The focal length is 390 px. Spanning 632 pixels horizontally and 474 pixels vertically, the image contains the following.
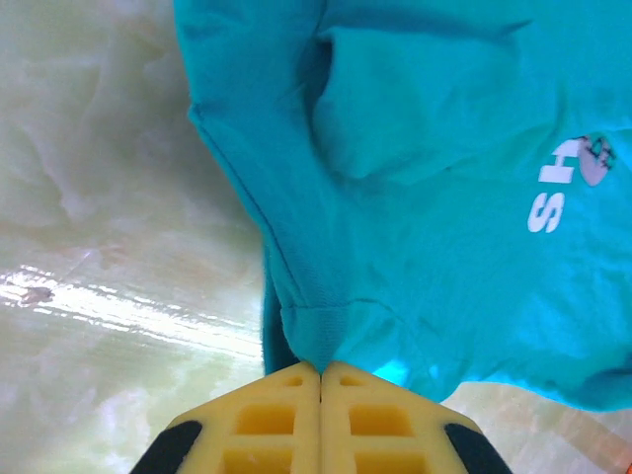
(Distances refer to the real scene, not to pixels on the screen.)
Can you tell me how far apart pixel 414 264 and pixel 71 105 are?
0.562 feet

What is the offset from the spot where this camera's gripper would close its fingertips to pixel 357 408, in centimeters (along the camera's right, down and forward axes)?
(0.7, 0.1, -2.5)

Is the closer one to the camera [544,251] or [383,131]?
[383,131]

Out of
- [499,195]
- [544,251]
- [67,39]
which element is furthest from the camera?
[544,251]

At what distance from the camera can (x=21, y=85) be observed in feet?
0.37

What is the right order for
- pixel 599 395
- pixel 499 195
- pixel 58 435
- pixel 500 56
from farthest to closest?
1. pixel 599 395
2. pixel 499 195
3. pixel 500 56
4. pixel 58 435

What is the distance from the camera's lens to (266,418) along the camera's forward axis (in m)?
0.07

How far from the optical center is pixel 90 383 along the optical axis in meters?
0.15

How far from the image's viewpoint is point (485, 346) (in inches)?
10.30

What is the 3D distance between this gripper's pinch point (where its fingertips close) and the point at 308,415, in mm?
29

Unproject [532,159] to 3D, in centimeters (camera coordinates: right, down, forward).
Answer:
(12.6, -4.5, 22.4)

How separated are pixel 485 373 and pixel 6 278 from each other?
0.898 feet

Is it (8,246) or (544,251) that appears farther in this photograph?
(544,251)

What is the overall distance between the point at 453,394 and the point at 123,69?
10.50 inches

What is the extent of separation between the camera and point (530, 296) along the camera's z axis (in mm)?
272

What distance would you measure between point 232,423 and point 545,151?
231 millimetres

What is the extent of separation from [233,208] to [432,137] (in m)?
0.09

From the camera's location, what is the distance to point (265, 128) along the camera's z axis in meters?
0.15

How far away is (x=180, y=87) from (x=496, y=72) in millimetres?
141

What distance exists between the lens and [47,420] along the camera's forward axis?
0.14 metres

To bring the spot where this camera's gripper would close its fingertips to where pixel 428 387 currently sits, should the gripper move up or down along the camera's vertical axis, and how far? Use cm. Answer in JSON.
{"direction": "down", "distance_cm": 6.5}

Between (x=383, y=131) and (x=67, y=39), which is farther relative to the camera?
(x=383, y=131)

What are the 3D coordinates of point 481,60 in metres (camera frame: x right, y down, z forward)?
(0.075, -0.080, 0.174)

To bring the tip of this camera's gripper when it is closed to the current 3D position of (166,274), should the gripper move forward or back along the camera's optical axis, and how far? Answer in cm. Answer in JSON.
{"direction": "forward", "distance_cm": 5.5}

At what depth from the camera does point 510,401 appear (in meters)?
0.31

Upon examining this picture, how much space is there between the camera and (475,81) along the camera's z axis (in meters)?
0.18

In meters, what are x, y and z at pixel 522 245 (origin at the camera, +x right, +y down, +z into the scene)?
(0.135, 0.006, 0.252)
